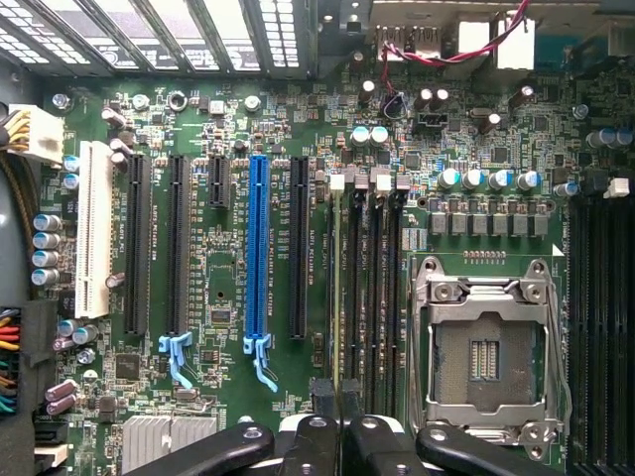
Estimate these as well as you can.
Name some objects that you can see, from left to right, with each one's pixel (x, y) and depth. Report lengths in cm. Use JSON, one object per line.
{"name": "white power connector", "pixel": [46, 141], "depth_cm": 19.0}
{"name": "silver heatsink", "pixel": [146, 439], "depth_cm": 19.2}
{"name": "green computer motherboard", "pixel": [361, 202], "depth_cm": 19.4}

